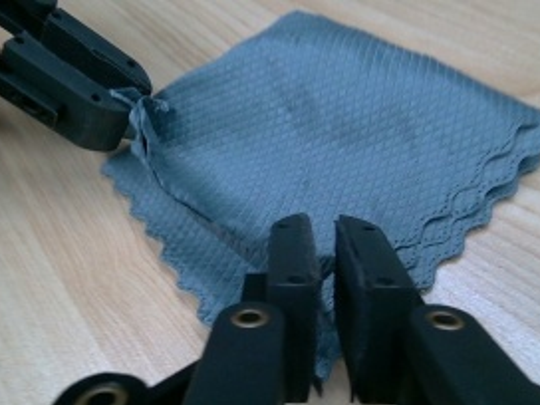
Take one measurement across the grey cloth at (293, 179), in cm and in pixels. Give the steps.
Real size ≈ 12.3 cm
Opposite edges: (162, 240), (491, 89)
Size in the image = √((491 − 162)² + (240 − 89)²) = 362 px
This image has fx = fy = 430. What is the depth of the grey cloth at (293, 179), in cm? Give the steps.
Depth = focal length × real size / size in the image = 430 × 12.3 / 362 = 14.6 cm
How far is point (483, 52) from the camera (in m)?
0.173
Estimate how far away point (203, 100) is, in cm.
16.5
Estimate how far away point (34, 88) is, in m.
0.139
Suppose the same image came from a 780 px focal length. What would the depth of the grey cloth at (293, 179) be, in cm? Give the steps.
Depth = focal length × real size / size in the image = 780 × 12.3 / 362 = 26.5 cm
